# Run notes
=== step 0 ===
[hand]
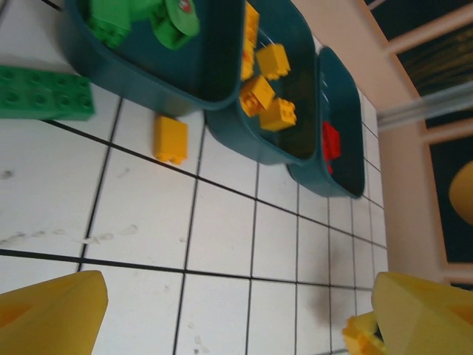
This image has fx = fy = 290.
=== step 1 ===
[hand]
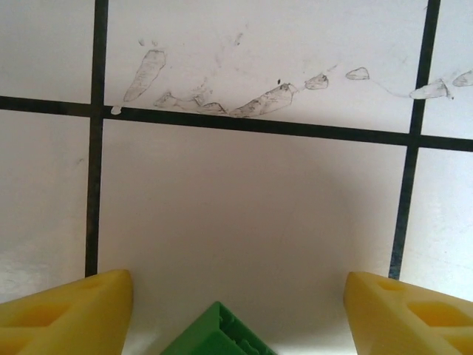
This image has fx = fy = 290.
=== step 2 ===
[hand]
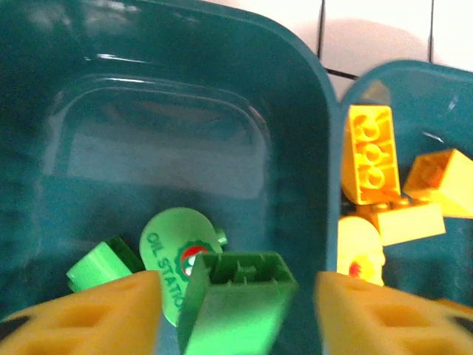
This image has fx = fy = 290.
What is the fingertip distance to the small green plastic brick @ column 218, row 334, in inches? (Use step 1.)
around 0.6 inches

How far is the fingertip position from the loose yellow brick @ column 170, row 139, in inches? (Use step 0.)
around 8.6 inches

